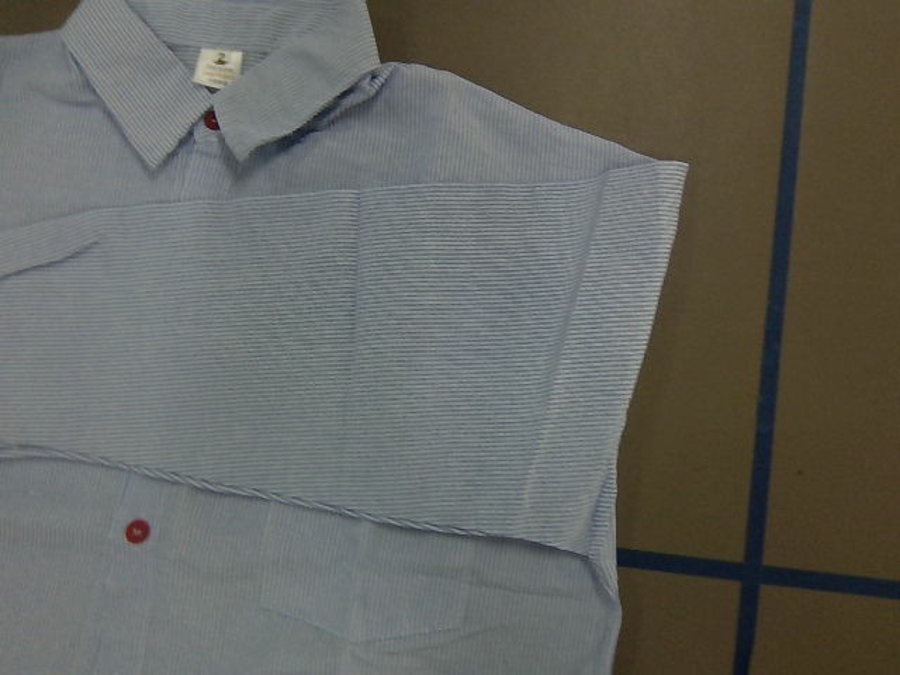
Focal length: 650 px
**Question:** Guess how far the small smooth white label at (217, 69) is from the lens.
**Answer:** about 38.6 cm

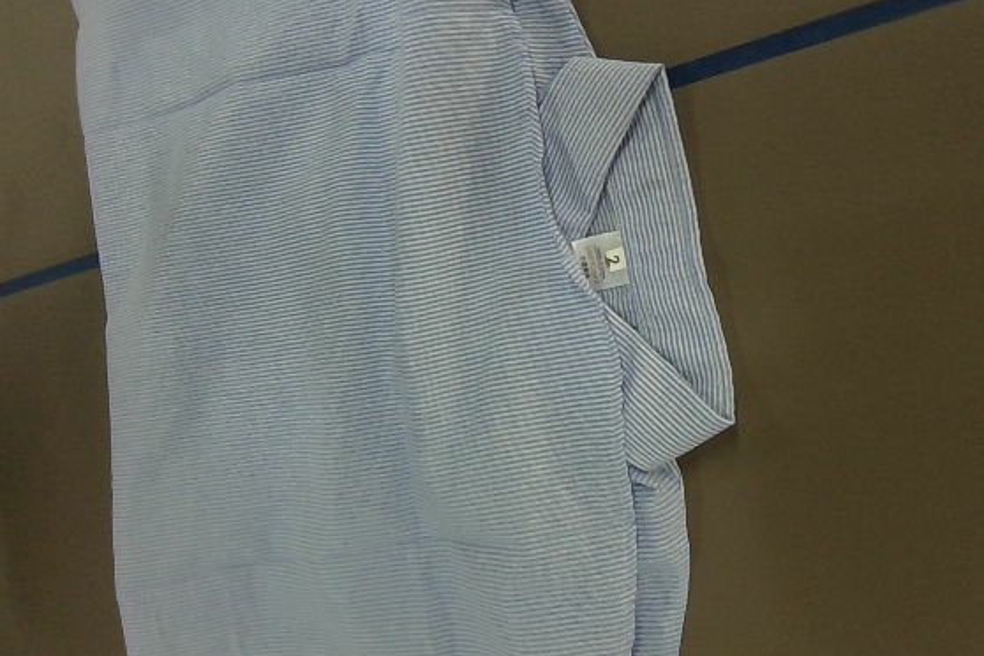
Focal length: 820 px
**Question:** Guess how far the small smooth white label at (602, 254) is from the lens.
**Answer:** about 38.5 cm

